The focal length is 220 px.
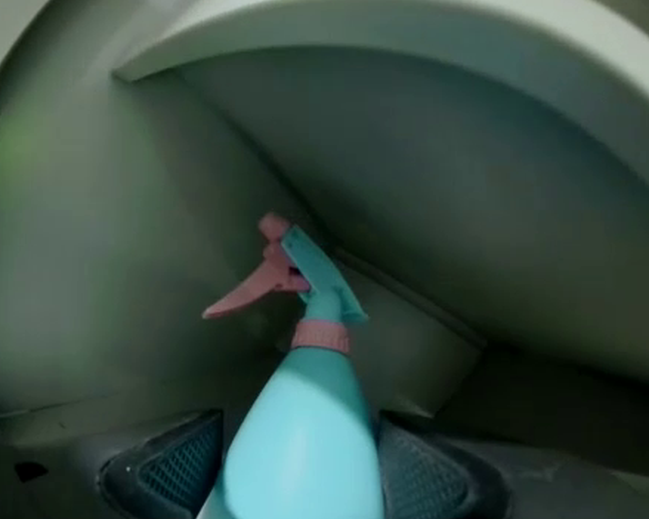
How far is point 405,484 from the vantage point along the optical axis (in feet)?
0.175

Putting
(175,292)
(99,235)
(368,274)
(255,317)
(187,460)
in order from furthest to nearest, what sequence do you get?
1. (368,274)
2. (255,317)
3. (175,292)
4. (99,235)
5. (187,460)

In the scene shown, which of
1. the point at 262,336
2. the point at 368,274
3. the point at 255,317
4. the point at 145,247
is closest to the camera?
the point at 145,247

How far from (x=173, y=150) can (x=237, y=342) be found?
0.669 ft

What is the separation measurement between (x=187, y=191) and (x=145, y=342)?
110 mm

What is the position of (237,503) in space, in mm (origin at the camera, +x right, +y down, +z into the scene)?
(-28, 82, 44)

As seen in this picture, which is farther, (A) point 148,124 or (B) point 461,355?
(B) point 461,355

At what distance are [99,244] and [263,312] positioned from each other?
0.194 meters

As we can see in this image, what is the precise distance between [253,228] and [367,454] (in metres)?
0.172

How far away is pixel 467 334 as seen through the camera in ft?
0.971

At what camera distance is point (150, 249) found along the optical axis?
0.108 m

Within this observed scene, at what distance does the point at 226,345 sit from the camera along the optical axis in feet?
0.705

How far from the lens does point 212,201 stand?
0.136 meters

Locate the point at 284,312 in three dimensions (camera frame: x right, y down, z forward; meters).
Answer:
(-0.058, 0.077, 0.312)

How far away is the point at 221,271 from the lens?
0.168 m

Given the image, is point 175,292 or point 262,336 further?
point 262,336

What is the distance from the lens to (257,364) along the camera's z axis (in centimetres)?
28.3

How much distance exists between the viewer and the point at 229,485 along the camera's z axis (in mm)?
51

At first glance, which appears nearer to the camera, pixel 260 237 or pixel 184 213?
pixel 184 213

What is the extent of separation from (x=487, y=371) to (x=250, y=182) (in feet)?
1.151

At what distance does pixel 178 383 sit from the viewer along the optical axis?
0.160m

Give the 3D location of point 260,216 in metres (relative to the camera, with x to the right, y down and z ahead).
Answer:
(-0.052, -0.037, 0.183)

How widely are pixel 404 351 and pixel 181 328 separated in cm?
31.4
